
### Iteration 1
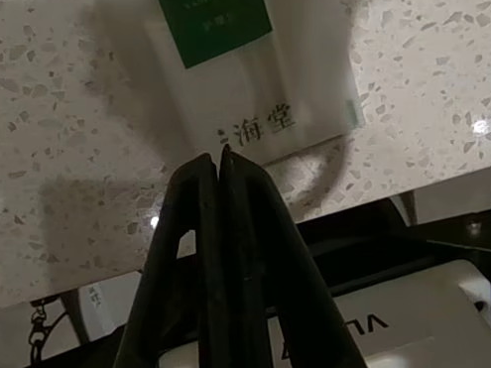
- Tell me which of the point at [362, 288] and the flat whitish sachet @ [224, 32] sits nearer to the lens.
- The flat whitish sachet @ [224, 32].
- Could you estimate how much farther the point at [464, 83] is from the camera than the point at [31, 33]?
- 4.3 cm.
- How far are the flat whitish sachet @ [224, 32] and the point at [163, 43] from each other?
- 1.9 cm.
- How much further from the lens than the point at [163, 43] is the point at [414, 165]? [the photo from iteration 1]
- 4.7 cm.

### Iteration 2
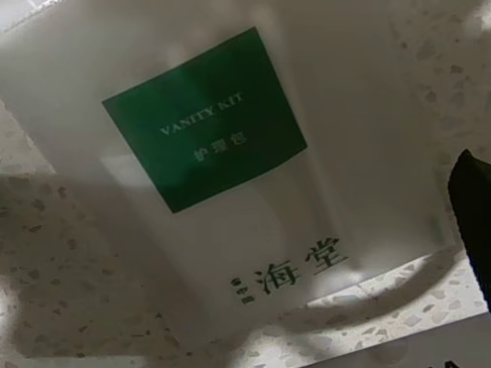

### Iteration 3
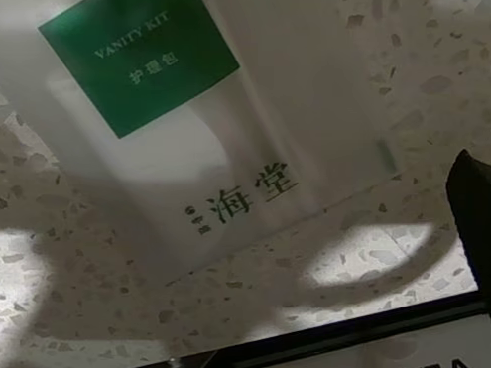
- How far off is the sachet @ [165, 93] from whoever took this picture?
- 13.5 cm.

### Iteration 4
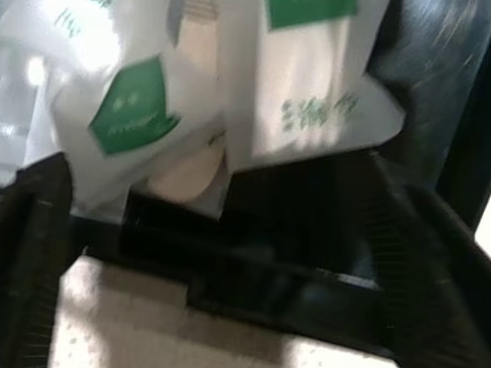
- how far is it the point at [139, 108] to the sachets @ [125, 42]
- 2.1 cm.
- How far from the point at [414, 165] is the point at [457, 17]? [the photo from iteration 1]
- 5.3 cm.
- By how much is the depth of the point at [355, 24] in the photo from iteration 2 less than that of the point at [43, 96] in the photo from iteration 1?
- 8.0 cm.
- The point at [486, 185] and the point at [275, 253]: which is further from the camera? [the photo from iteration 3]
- The point at [275, 253].
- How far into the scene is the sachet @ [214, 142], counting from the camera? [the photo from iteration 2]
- 12.4 cm.
